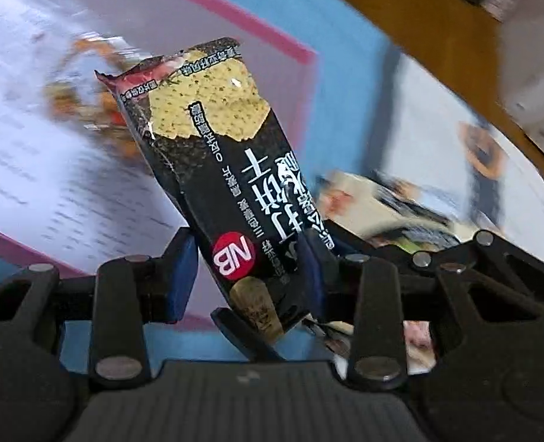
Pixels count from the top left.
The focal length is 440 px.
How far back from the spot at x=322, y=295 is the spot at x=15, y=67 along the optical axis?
Approximately 15.8 centimeters
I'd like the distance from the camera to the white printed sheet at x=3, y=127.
Approximately 26.0 centimeters
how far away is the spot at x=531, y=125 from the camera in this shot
Approximately 122.4 centimeters
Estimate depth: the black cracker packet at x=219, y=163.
Approximately 14.9 centimeters
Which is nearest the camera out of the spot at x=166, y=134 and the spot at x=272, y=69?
The spot at x=166, y=134
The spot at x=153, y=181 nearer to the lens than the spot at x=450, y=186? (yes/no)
Yes
